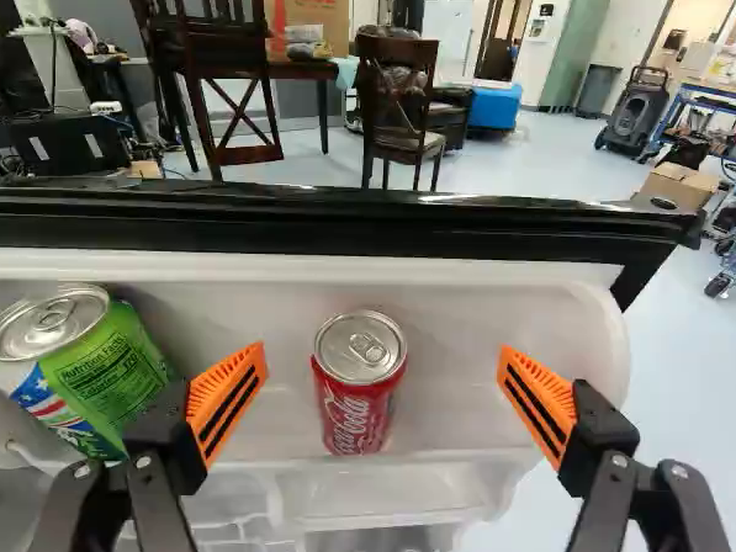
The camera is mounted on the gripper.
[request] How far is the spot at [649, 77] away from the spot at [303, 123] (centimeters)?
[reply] 404.9 centimeters.
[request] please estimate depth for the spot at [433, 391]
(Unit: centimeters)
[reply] 24.9 centimeters.
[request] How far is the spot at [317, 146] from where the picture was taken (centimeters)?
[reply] 307.0 centimeters.
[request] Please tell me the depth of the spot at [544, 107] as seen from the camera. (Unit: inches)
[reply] 195.2 inches.
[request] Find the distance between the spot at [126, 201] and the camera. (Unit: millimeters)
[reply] 153 millimeters.
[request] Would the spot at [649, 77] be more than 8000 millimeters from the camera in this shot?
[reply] No.
